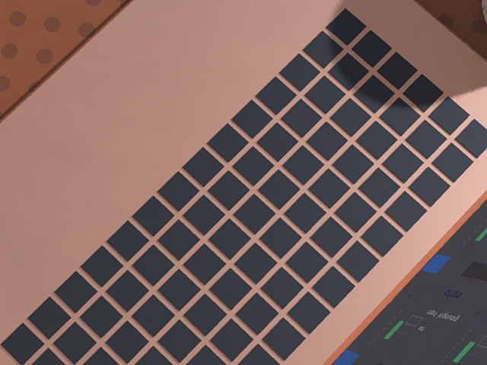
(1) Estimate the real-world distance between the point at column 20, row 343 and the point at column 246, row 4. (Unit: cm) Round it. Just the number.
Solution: 22
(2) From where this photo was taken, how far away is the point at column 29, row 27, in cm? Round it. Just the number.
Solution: 71
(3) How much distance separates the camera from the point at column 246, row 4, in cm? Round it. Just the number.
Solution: 70
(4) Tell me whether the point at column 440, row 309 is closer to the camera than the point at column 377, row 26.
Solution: Yes.
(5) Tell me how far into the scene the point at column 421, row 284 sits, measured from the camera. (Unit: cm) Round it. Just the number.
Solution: 63
